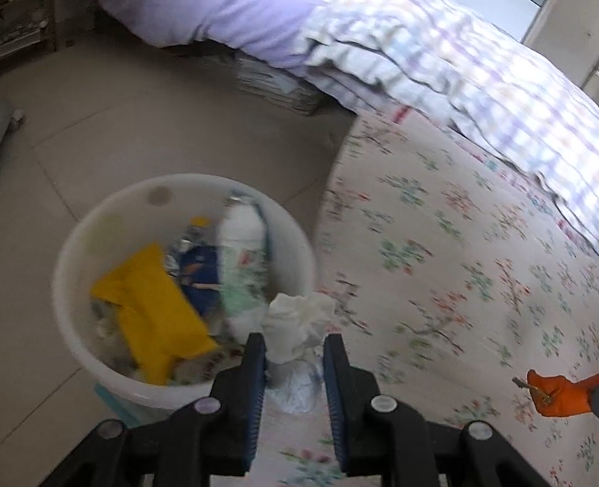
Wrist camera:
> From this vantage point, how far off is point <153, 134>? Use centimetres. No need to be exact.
I'd say 72 centimetres.
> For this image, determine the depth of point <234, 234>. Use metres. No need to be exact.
Its depth is about 0.24 metres.
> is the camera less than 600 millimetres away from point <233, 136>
No.
